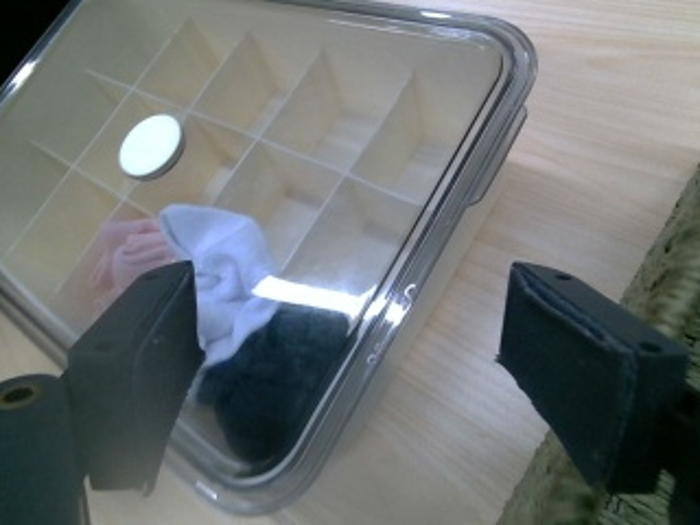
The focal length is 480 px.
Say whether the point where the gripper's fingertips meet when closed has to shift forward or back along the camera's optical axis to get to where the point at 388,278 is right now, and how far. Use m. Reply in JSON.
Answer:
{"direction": "forward", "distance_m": 0.050}

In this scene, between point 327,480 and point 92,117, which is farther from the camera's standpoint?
point 92,117

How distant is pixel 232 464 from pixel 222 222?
10.7 cm

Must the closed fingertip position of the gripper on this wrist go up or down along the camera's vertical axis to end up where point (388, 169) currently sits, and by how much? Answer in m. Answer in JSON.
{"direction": "up", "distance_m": 0.055}

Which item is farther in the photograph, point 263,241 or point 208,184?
point 208,184

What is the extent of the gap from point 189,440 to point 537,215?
187mm

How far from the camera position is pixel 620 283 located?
0.716 ft

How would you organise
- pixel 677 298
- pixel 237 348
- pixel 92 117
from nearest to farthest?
1. pixel 677 298
2. pixel 237 348
3. pixel 92 117

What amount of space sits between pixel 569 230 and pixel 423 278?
0.105 metres

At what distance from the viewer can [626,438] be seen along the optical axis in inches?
2.81

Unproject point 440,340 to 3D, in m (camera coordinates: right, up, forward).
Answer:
(0.042, -0.037, 0.230)

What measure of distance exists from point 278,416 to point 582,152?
0.638 feet

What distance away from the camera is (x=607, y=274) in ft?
0.724

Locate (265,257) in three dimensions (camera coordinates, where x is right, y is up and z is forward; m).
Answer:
(-0.037, 0.002, 0.207)

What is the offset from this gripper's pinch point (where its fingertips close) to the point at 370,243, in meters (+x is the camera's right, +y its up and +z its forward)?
(0.012, 0.016, 0.143)

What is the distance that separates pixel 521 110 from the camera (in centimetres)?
18.5

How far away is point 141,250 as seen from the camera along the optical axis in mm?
224

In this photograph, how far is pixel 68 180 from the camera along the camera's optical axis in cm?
28.4

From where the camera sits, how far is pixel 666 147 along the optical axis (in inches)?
9.22

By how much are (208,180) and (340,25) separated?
0.126 metres

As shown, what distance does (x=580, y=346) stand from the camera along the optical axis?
7.8cm

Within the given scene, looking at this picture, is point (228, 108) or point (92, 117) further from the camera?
point (92, 117)

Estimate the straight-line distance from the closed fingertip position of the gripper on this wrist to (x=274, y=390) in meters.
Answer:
0.074

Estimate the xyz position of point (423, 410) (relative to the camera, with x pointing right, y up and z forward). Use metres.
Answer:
(0.033, -0.067, 0.221)

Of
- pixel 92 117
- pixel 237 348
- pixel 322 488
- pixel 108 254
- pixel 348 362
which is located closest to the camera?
pixel 348 362

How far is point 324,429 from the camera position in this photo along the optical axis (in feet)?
0.513

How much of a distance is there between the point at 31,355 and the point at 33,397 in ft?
0.961
